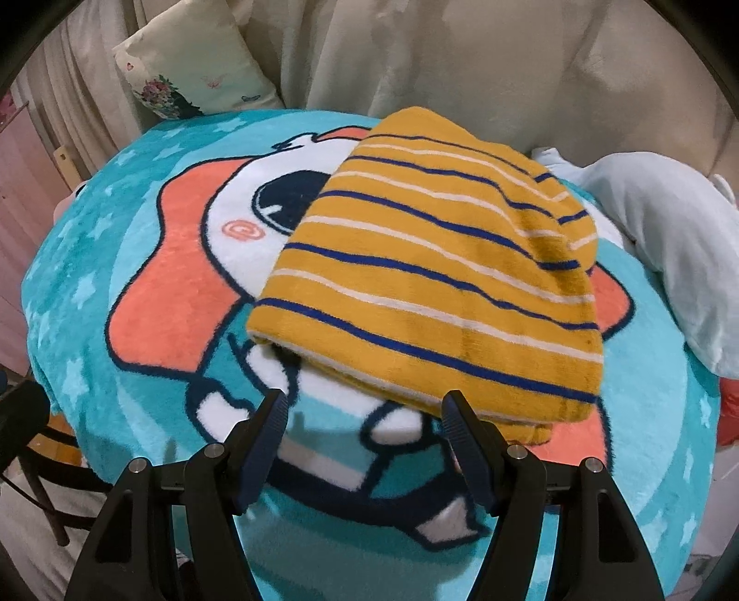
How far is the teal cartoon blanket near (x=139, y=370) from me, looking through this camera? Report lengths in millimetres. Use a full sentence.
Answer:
The distance from the camera to the teal cartoon blanket near (x=139, y=370) is 165 mm.
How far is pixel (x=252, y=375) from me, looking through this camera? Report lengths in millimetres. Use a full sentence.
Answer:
The distance from the camera to pixel (x=252, y=375) is 171 mm.
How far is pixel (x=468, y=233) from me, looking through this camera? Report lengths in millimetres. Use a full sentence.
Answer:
The distance from the camera to pixel (x=468, y=233) is 158 mm.
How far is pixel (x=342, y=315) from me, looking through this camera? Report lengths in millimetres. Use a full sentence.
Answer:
The distance from the camera to pixel (x=342, y=315) is 146 mm.
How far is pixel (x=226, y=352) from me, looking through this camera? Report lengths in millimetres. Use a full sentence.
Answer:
The distance from the camera to pixel (x=226, y=352) is 177 mm.
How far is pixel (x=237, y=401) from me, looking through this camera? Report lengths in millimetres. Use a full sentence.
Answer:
The distance from the camera to pixel (x=237, y=401) is 162 mm.
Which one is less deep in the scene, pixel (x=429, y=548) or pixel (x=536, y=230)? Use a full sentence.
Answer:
The nearer to the camera, of pixel (x=429, y=548) and pixel (x=536, y=230), is pixel (x=429, y=548).
